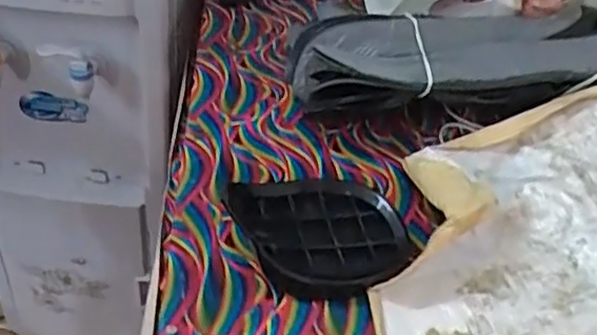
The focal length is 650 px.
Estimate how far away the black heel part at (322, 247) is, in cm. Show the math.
Endpoints: (226, 188), (419, 252)
True span ≈ 14.0 cm
Span in pixels = sqrt((419 - 226)^2 + (252 - 188)^2) = 203 px
Depth = focal length * true span / span in pixels = 650 * 14.0 / 203 = 44.8 cm
